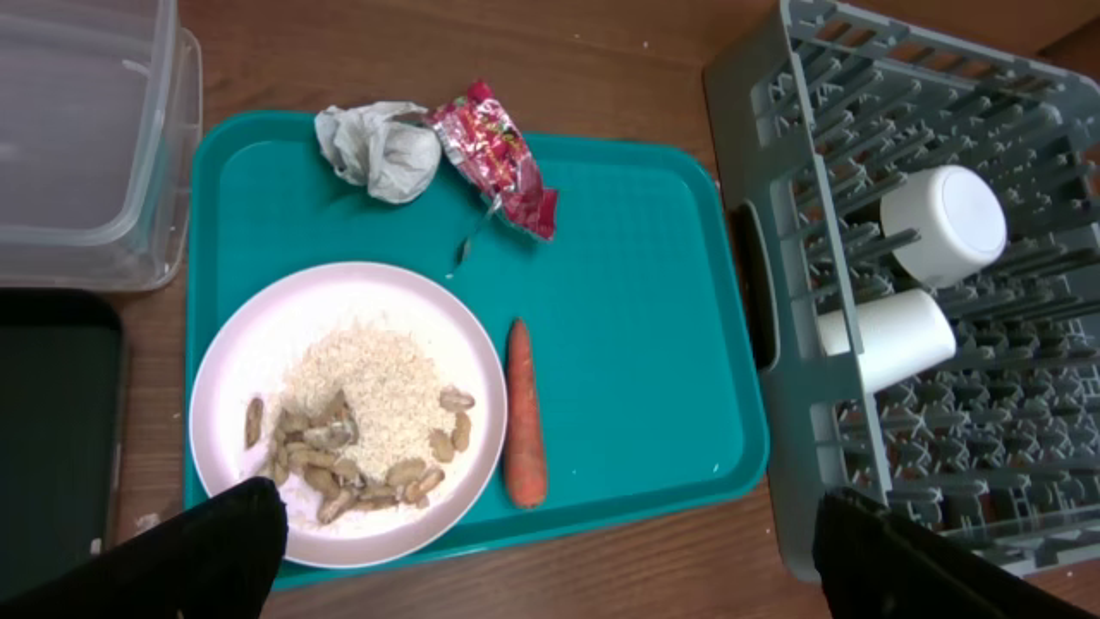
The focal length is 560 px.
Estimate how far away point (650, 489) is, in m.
0.426
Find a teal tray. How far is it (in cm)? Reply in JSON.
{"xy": [621, 293], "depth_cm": 46.1}
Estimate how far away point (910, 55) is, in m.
0.591
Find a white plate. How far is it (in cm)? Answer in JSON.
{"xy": [334, 293], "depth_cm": 36.4}
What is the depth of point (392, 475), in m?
0.349
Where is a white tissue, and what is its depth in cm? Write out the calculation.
Pixel: (380, 152)
Endpoints: (327, 159), (440, 147)
Apparent span = sqrt((440 - 327)^2 + (159 - 147)^2) = 114 px
Real span ≈ 7.6 cm
Depth = focal length * real span / apparent span = 560 * 7.6 / 114 = 37.3 cm
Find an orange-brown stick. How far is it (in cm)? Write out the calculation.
Pixel: (525, 454)
Endpoints: (526, 329), (526, 508)
Apparent span = 508 - 329 = 179 px
Real span ≈ 12.3 cm
Depth = focal length * real span / apparent span = 560 * 12.3 / 179 = 38.5 cm
